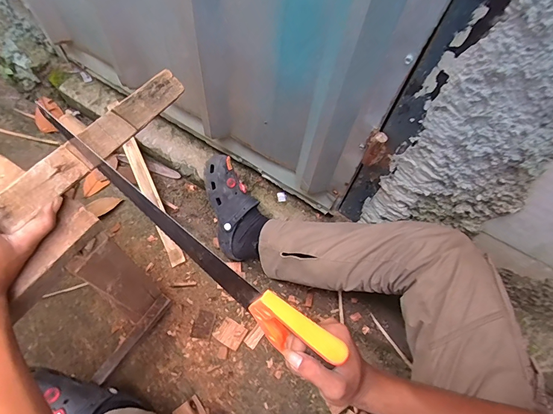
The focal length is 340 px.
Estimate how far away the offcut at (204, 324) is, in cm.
76.4
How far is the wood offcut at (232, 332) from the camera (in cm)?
75.9
